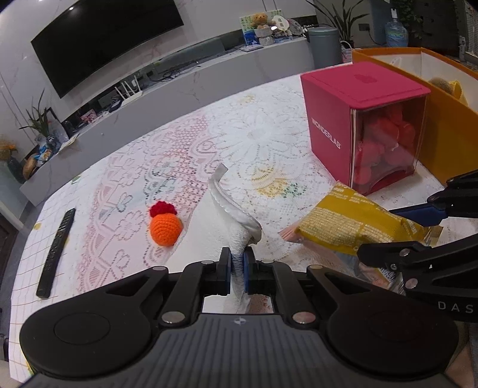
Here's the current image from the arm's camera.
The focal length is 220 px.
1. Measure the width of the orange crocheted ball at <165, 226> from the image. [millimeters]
about 39 millimeters
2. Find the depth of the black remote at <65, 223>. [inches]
about 14.8 inches
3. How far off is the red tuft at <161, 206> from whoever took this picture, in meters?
about 0.255 meters
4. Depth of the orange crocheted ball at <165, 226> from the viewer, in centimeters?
about 24.4 centimeters
